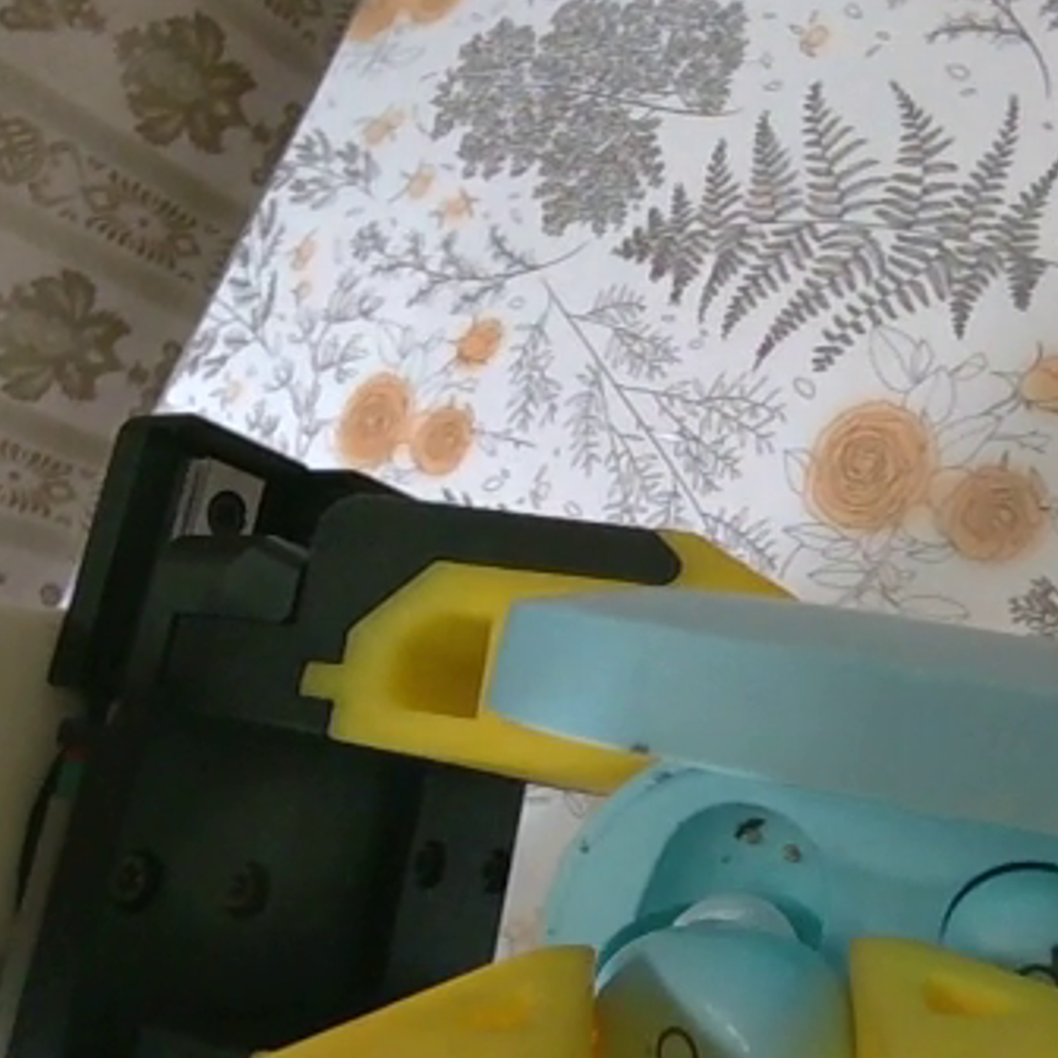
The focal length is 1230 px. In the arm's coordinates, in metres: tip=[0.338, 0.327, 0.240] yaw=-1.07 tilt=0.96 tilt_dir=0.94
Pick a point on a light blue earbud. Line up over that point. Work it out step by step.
Light blue earbud: at (722, 1046)
Where the gripper would land: (723, 1002)
Gap right in the picture ≈ 0.005 m
Gap up in the picture ≈ -0.003 m
Picture right, in the arm's axes = (cos(yaw), sin(yaw)) = (cos(-1.07), sin(-1.07)) = (0.480, -0.877)
Picture up, in the arm's axes = (-sin(yaw), cos(yaw)) = (0.877, 0.480)
Move = gap right × picture right + gap up × picture up = 0.005 × (0.480, -0.877) + (-0.003) × (0.877, 0.480) = (0.000, -0.006) m
Target = tip + move = (0.338, 0.327) + (0.000, -0.006) = (0.338, 0.321) m
Length of the move = √(0.000² + (-0.006)²) = 0.006 m
Already lined up (within 0.02 m)? 0.006 < 0.02, so yes
